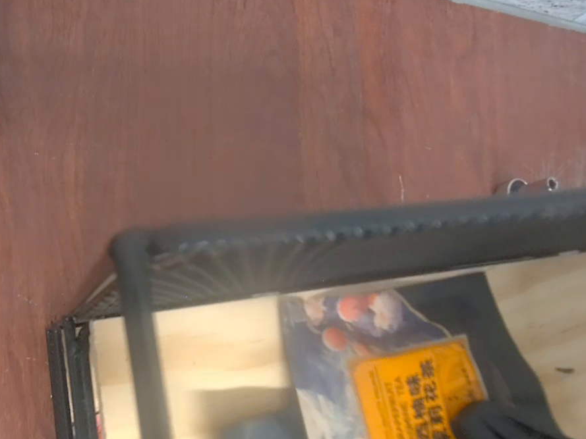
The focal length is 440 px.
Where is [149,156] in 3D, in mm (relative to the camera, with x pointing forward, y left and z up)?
(315, 104, 44)

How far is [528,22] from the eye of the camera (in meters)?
0.57

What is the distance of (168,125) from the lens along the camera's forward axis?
0.33 metres

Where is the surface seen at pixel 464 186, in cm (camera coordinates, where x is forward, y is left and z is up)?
(47.5, -14.4, 2.4)

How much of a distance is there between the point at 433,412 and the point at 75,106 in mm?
270

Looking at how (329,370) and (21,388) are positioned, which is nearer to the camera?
(329,370)

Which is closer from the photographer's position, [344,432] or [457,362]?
[344,432]

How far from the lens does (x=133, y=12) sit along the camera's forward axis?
1.090 feet

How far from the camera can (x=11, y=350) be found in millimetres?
236

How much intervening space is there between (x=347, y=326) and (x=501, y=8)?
1.565ft

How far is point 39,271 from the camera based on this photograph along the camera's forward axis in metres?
0.26

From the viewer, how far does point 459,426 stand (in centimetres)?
17.8

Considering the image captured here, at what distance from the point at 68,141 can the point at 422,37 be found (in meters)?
0.34

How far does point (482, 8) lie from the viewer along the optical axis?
1.752 ft

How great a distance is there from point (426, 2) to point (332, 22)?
11.1 cm

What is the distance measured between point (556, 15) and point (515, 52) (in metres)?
0.07

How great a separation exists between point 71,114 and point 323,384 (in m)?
0.24

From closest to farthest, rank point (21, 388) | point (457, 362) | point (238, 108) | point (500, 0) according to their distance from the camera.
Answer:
point (457, 362), point (21, 388), point (238, 108), point (500, 0)

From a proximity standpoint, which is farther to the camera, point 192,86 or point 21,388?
point 192,86

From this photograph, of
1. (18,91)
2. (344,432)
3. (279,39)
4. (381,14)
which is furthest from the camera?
(381,14)

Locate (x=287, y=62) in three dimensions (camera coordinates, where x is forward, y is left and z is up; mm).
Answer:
(398, 10, 119)

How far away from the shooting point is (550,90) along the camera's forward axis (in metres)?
0.56

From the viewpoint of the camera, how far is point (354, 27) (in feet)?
1.45
